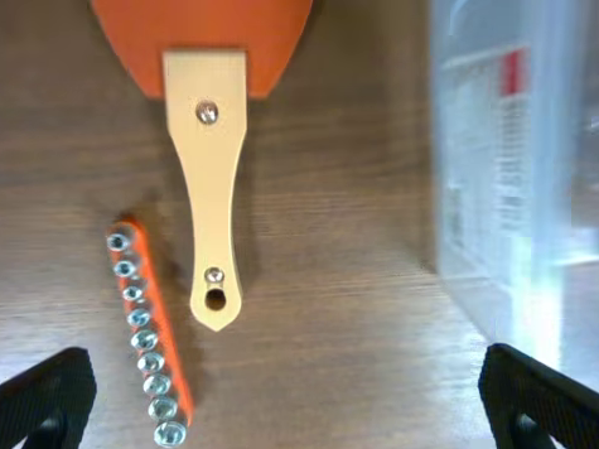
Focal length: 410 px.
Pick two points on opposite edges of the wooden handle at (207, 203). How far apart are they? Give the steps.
Physical size: about 12.8 cm
Edge pixels: (204, 52), (210, 328)
Size in pixels = sqrt((210 - 204)^2 + (328 - 52)^2) = 276 px
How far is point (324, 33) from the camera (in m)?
0.186
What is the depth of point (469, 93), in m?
0.147
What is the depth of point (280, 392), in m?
0.235
